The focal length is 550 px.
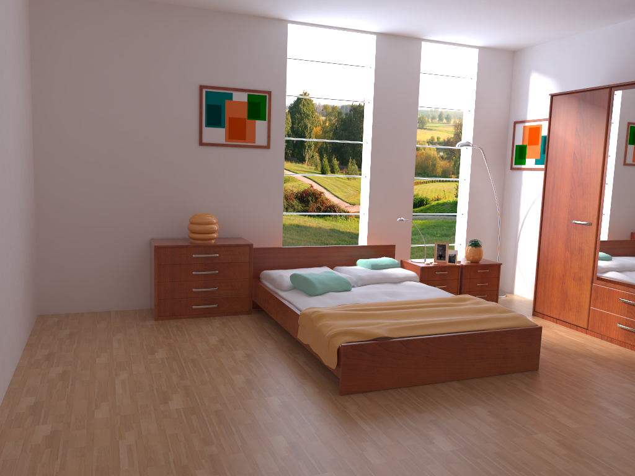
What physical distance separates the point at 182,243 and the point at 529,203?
11.6ft

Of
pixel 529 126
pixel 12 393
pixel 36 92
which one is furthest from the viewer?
pixel 529 126

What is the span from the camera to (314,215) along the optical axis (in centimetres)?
753

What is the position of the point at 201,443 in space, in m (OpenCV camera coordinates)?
(-0.53, 0.94, 2.52)

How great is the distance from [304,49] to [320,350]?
196 inches

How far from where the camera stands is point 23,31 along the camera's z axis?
3894 mm

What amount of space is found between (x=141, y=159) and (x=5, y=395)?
228cm

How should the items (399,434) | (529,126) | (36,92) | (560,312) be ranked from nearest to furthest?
(399,434) → (36,92) → (560,312) → (529,126)

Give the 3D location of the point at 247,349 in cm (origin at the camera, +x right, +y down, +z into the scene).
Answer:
(-49, 78, 383)

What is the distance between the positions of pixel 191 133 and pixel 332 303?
6.58ft

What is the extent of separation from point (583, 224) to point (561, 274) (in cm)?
48

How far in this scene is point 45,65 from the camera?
431 centimetres

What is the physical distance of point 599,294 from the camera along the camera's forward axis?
4.38m

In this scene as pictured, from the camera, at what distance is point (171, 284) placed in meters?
4.48

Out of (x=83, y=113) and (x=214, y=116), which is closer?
(x=83, y=113)

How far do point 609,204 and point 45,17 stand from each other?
4.62m

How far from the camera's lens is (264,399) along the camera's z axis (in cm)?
302

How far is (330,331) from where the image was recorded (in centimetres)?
330

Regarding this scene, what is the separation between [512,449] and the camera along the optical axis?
2559 mm

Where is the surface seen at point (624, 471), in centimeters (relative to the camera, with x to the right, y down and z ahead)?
(134, 102, 240)

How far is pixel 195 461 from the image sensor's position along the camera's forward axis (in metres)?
2.37

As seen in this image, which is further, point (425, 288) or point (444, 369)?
point (425, 288)

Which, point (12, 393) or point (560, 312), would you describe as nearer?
point (12, 393)
